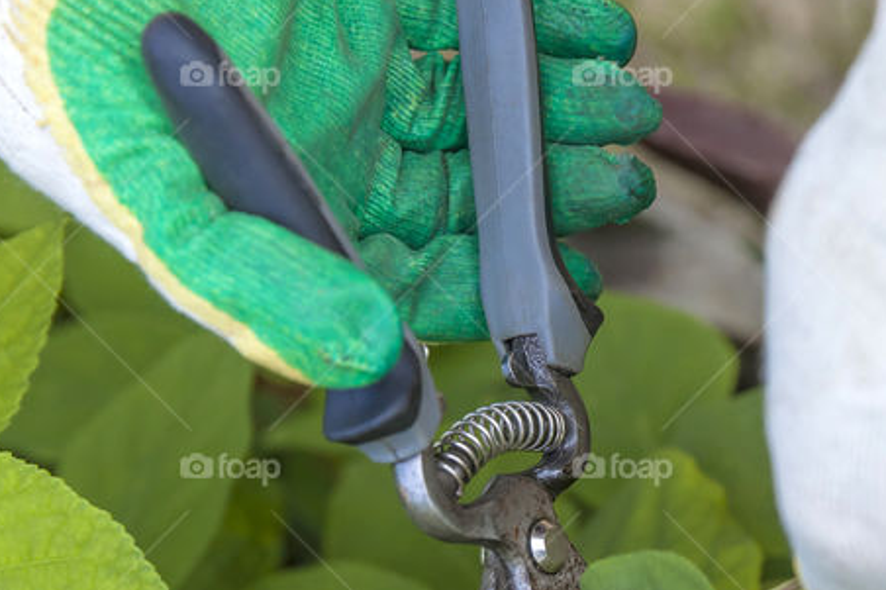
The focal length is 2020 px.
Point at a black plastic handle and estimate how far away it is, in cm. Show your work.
Location: (285, 202)
Edge pixels: (159, 14), (418, 449)
Apparent span = sqrt((418 - 159)^2 + (449 - 14)^2) = 506 px
True span ≈ 9.9 cm
Depth = focal length * true span / apparent span = 2020 * 9.9 / 506 = 39.5 cm
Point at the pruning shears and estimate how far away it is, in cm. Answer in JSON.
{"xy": [518, 338], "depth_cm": 46.4}
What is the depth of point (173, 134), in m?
0.41
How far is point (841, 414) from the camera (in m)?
0.40
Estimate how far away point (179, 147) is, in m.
0.41
